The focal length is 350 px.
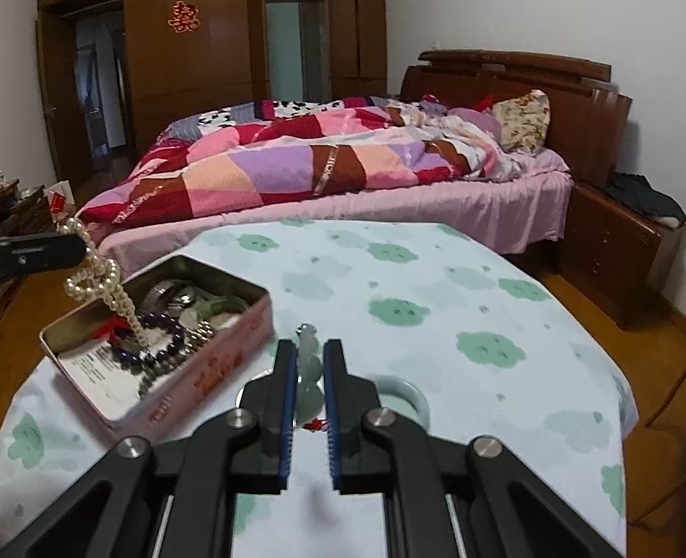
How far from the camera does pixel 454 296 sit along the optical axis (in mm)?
394

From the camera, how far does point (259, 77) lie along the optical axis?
2.830 meters

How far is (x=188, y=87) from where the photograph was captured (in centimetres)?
269.4

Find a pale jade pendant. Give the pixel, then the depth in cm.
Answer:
(308, 369), 12.2 cm

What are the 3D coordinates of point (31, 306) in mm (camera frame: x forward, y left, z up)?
(1242, 1567, -168)

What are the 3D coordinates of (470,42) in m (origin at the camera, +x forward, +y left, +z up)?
(2.078, -1.024, 1.753)

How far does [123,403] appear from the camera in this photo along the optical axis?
246mm

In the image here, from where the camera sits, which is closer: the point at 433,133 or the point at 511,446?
the point at 511,446

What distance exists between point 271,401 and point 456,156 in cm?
139.0

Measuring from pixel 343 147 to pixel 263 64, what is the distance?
226.2 centimetres

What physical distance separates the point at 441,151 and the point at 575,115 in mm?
833

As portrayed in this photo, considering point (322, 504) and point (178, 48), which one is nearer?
point (322, 504)

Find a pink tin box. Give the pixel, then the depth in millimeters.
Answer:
[202,375], 263 millimeters

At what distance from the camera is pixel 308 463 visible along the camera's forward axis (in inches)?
9.04

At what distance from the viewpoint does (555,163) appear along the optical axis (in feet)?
4.623

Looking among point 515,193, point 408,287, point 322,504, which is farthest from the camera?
point 515,193

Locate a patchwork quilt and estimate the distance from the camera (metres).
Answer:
[316, 158], 1.074 metres

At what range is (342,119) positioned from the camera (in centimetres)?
136.8

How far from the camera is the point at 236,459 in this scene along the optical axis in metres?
0.069

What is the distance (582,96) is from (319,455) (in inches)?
74.07

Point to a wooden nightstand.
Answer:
(612, 237)

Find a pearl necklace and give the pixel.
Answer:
(100,280)
